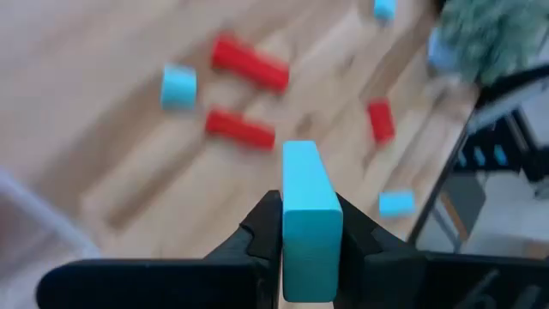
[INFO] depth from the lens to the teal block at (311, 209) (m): 0.075
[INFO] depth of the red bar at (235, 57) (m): 0.295
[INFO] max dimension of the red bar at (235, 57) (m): 0.089
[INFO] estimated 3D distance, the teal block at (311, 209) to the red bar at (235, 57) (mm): 256
